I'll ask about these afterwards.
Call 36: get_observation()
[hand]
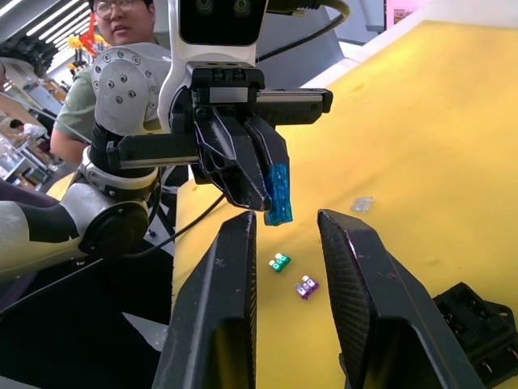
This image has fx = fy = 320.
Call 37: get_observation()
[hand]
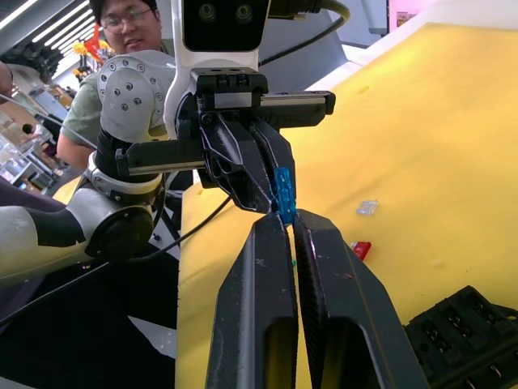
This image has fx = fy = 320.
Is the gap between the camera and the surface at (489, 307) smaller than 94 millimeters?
No.

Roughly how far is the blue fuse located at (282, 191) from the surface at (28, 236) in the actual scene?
247 millimeters.

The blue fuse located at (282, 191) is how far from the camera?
99 millimeters.

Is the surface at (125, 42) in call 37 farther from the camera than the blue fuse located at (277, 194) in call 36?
Yes.

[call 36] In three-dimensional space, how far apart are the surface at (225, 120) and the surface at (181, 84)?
53 millimeters.

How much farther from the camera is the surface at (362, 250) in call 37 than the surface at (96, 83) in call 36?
48 millimeters.

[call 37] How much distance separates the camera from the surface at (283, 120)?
184 millimeters.

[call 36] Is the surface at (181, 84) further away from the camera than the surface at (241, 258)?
Yes.

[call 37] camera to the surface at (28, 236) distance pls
251 millimeters.

